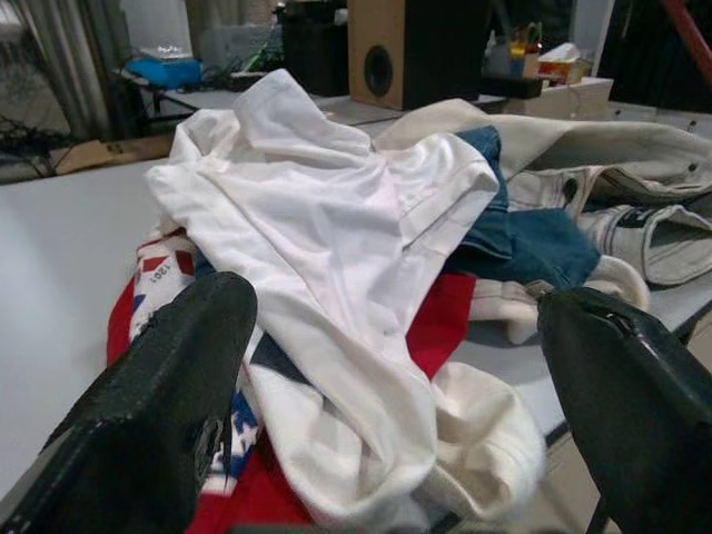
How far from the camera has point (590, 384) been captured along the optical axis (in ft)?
0.264

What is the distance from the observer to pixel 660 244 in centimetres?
40.1

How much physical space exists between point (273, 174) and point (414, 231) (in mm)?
106

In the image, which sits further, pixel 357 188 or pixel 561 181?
pixel 561 181

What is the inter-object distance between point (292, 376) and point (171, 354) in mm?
163

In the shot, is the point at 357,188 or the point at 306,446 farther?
the point at 357,188

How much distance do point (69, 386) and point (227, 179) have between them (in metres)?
0.162

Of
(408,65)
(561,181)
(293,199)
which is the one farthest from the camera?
(408,65)

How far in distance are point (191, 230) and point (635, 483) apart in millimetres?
250

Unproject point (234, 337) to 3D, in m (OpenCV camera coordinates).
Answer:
(-0.024, 0.014, 0.091)

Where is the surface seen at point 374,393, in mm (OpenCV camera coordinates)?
(9, 59, 216)

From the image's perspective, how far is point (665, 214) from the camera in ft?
1.188

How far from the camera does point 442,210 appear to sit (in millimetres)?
290

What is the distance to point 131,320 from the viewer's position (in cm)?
29.4

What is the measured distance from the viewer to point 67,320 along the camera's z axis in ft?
1.146

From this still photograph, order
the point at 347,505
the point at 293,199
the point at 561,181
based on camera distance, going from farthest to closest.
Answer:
the point at 561,181
the point at 293,199
the point at 347,505

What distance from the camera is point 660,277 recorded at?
0.373 meters

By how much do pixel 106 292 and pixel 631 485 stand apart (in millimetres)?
401

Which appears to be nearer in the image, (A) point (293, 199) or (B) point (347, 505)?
(B) point (347, 505)

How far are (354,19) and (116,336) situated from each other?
100.8cm

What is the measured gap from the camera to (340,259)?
0.266 m

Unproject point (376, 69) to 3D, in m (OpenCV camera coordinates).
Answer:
(0.048, -0.457, 1.065)

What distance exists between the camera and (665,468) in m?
0.063
